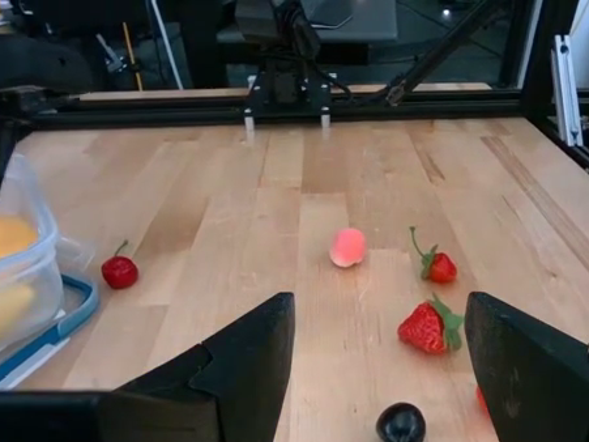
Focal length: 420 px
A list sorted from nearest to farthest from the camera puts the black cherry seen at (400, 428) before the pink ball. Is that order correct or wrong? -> correct
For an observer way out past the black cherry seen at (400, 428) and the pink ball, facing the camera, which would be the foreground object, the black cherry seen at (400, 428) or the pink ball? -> the pink ball
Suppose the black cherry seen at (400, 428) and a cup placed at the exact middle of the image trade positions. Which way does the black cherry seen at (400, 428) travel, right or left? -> left
